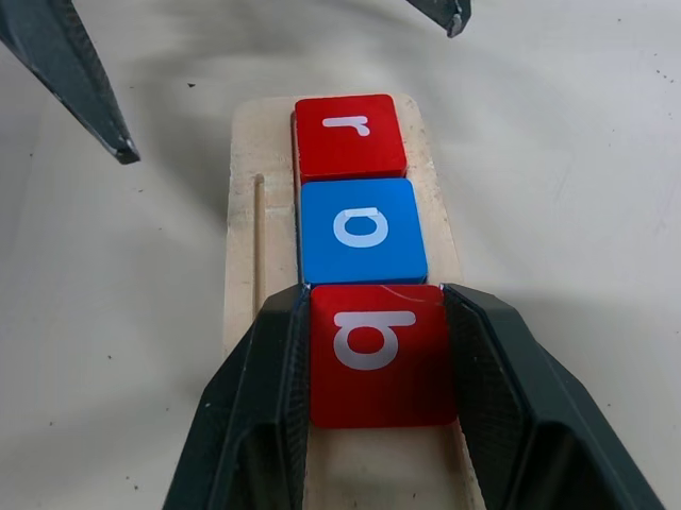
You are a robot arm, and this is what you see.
[request] Distance from camera to pixel (54, 151): does it exceed 9 centimeters?
[reply] yes
[request] How much is the distance from pixel (47, 192) to pixel (552, 120)? No need to be exact.
[reply] 16 centimeters
[request] Quick one: depth of pixel (624, 183)? No need to be exact.
[reply] 13 centimeters
[request] Quick check: how far is pixel (176, 240) from pixel (54, 151)? No need to be exact.
[reply] 5 centimeters
[request] How far is pixel (242, 70) from where the picture was taken? No need to be exact.
[reply] 15 centimeters
[request] Can you tell how far pixel (47, 192) is from the camera? No need to be exact.
[reply] 12 centimeters
[request] Range to pixel (552, 120)? No need to be exact.
[reply] 14 centimeters
[request] Say the depth of pixel (642, 64). No need to be exact.
[reply] 15 centimeters
